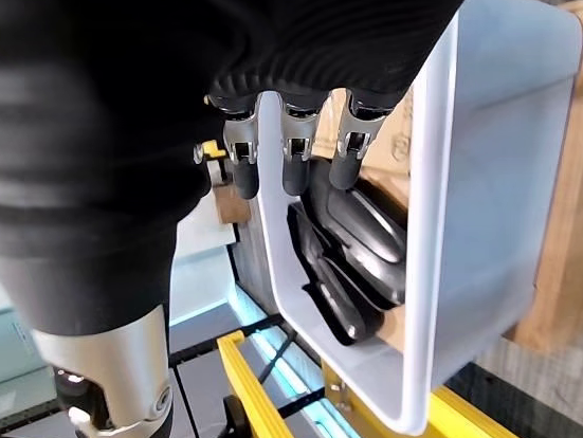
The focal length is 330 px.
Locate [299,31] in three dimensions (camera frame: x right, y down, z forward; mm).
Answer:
(1, -34, 64)

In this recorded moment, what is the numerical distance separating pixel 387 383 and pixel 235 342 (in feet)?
2.007

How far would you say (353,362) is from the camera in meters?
0.528

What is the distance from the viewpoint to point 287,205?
60.7cm

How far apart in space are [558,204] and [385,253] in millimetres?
215

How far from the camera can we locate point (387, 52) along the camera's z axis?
0.246 ft

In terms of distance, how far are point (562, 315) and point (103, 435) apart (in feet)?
1.909

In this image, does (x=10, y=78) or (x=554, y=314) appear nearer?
(x=10, y=78)

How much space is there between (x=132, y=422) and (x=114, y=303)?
0.036m

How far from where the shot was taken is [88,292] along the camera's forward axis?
59 mm

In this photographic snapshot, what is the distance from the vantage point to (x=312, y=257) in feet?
1.925

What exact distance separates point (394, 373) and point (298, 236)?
0.889 ft

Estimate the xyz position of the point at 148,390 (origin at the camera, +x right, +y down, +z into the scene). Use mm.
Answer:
(-34, 41, 75)

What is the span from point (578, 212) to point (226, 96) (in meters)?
0.482

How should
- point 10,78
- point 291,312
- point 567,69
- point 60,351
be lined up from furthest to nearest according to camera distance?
point 291,312 > point 567,69 > point 60,351 > point 10,78

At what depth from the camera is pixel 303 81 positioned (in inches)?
3.19

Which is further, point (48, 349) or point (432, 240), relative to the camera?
point (432, 240)

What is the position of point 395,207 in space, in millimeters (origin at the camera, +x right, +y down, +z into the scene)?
(121, -12, 396)

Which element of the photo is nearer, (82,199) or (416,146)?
(82,199)

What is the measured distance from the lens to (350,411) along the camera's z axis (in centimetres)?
103.6

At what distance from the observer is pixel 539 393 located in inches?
26.70

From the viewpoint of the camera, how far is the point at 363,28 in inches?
2.62

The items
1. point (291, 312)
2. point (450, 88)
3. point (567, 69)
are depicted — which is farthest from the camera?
point (291, 312)
